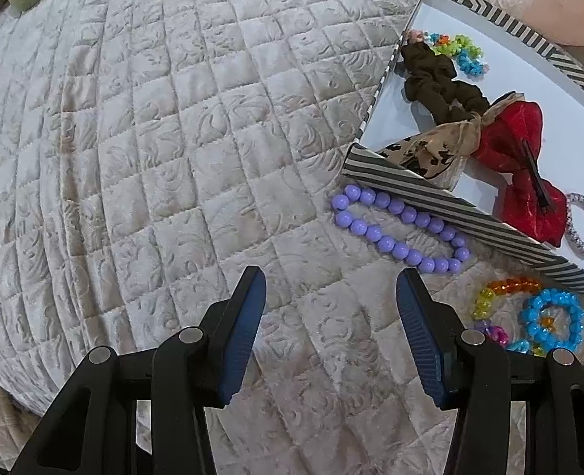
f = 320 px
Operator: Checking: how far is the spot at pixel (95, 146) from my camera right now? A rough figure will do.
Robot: The depth is 180mm.
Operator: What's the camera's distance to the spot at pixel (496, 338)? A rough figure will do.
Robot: Roughly 162mm.
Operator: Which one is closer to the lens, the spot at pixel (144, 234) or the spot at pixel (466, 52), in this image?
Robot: The spot at pixel (144, 234), I think.
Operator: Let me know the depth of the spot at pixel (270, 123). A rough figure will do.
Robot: 193mm or so.
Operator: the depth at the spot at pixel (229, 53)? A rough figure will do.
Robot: It's roughly 207mm from the lens.
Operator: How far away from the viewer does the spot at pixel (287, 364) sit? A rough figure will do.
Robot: Around 156mm.
